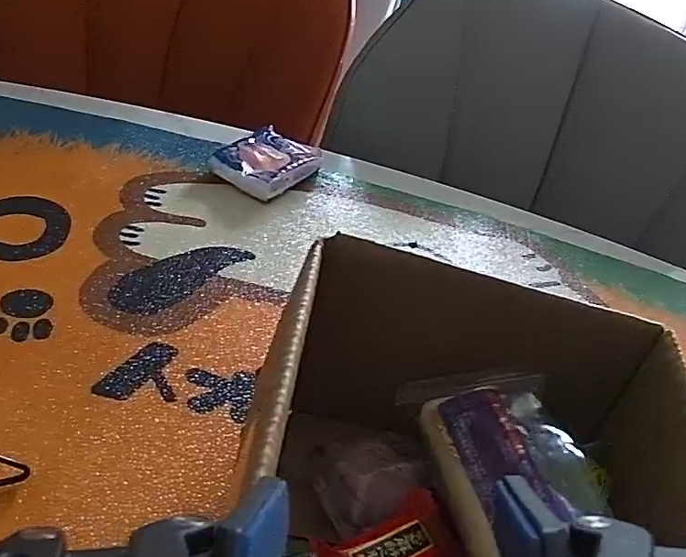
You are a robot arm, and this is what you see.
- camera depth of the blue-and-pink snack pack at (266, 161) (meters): 0.473
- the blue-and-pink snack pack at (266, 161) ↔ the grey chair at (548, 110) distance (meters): 0.373
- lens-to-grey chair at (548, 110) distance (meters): 0.704
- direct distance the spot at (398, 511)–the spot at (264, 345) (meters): 0.138
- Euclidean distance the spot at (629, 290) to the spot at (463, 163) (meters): 0.263
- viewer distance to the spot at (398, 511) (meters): 0.242
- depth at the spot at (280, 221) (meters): 0.452
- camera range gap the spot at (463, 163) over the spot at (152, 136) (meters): 0.207
